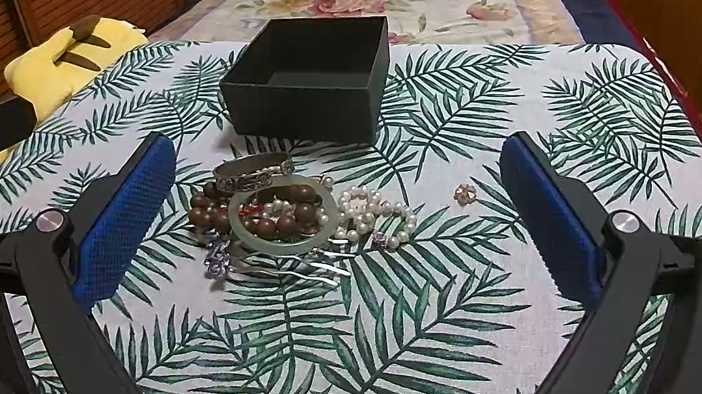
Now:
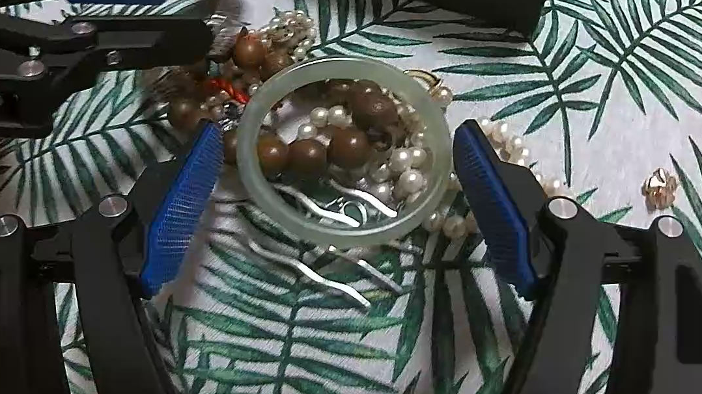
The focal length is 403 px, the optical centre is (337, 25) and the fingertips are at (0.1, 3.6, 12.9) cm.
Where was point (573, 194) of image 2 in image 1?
[410, 210]
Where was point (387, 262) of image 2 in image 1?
[323, 260]
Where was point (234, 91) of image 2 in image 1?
[221, 201]
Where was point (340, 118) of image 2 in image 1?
[280, 204]
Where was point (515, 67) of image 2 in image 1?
[366, 160]
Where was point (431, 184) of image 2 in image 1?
[331, 220]
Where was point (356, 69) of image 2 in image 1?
[280, 175]
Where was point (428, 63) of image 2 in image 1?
[317, 170]
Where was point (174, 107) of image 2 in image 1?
[193, 214]
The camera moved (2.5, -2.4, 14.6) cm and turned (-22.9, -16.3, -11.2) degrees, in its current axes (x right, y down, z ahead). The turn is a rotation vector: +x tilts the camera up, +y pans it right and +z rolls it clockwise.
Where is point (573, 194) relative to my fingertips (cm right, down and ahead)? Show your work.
Same point in image 1: (410, 210)
Lens distortion: large, but it mostly cancels out here
Without the rotation = (410, 210) rotated by (22.9, 16.3, 11.2) degrees = (502, 66)
Shift in y = 66 - 194 = -128 px
Pixels from centre = 66 - 25 = 41 px
Depth = (focal length * move down - pixels from centre * move ahead) / shift = (403 * (-2.4) - 41 * 14.6) / (-128) = (-967.2 - 598.6) / (-128) = -1565.8 / (-128) = 12.2 cm
Right of the camera ≈ 8.8 cm
Down from the camera ≈ 6.3 cm
From the fingertips = (right, down, depth) - fingertips = (8.8, 6.3, 12.2) - (0.1, 3.6, 12.9) = (8.7, 2.7, -0.7) cm
Between the fingers? no
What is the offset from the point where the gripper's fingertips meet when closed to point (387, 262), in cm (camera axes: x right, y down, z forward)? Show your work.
Same point in image 1: (323, 260)
Lens distortion: too large to triangulate
Depth ≈ 11.5 cm
Right of the camera ≈ 1.6 cm
Down from the camera ≈ 7.8 cm
From the fingertips = (right, down, depth) - fingertips = (1.6, 7.8, 11.5) - (0.1, 3.6, 12.9) = (1.5, 4.2, -1.4) cm
Between the fingers? no
